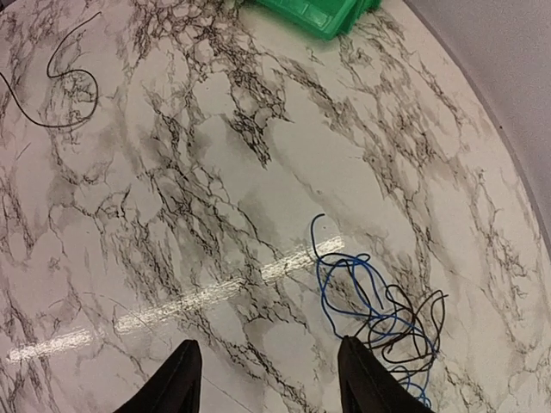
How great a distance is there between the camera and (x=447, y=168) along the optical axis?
292mm

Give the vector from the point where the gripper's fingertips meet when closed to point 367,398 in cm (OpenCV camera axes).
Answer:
(2.6, 0.3, -2.6)

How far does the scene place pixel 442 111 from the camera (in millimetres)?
312

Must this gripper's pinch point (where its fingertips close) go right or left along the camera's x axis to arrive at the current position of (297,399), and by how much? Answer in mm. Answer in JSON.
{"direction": "right", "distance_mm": 25}

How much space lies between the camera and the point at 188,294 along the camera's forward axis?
0.245 metres

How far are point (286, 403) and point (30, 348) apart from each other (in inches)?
10.52

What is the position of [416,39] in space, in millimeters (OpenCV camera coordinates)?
(211, -236, 342)

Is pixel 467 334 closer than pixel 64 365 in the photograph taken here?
No

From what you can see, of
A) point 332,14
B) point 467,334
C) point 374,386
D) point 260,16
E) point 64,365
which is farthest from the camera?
point 260,16

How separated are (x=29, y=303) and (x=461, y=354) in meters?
0.458

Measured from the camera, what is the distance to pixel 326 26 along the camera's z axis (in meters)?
0.286

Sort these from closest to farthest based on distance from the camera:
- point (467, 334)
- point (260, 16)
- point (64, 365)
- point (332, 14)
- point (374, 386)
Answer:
point (374, 386)
point (64, 365)
point (467, 334)
point (332, 14)
point (260, 16)

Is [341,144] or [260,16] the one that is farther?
[260,16]

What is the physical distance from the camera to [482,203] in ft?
0.935

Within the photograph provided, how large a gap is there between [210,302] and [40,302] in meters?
0.185

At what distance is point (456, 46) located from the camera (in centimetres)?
34.6

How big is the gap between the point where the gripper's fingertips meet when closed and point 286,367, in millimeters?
168

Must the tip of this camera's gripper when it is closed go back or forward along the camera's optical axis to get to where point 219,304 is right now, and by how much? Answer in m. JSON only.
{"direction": "forward", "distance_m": 0.151}

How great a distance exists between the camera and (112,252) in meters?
0.249

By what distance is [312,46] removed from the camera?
0.322 metres

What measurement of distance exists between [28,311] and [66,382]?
0.084 metres

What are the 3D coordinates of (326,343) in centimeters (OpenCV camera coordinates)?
(5.2, 12.4, 24.1)

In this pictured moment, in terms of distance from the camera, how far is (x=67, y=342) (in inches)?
8.78

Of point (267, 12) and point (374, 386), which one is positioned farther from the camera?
point (267, 12)

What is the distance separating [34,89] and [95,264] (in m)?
0.264

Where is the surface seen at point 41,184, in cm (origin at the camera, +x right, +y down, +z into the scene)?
(-24.9, -2.2, 26.0)

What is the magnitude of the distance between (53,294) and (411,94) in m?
0.454
